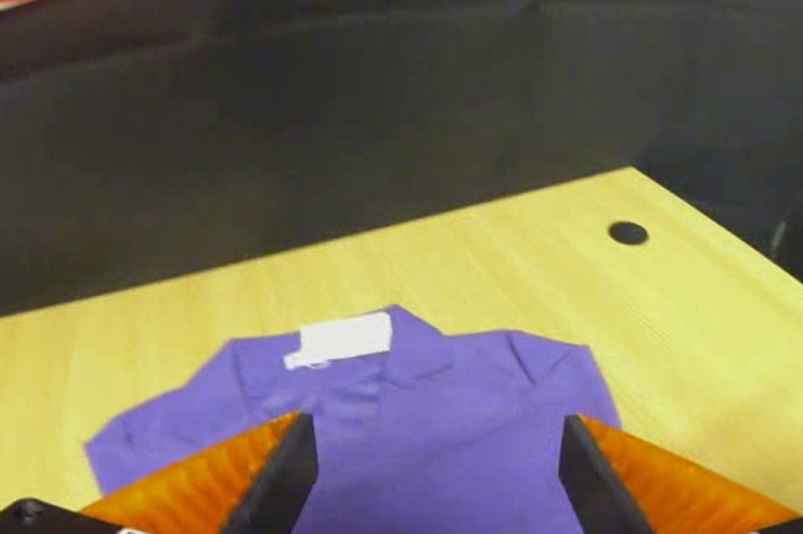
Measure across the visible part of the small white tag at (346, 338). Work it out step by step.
Physical span ≈ 9.4 cm
Opposite edges: (300, 347), (391, 331)
Apparent span = √((391 − 300)² + (347 − 331)²) = 92 px
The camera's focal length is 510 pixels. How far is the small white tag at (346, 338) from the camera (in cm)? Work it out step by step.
Depth = focal length × physical span / apparent span = 510 × 9.4 / 92 = 52.1 cm
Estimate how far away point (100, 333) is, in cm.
49.6
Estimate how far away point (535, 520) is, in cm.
32.8
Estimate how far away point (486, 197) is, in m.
0.69
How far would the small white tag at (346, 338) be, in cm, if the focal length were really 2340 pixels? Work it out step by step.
Depth = focal length × physical span / apparent span = 2340 × 9.4 / 92 = 239.1 cm
